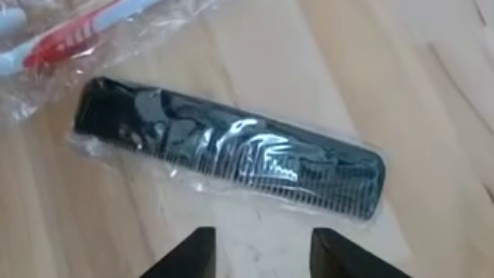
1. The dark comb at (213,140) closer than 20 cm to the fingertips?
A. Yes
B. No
A.
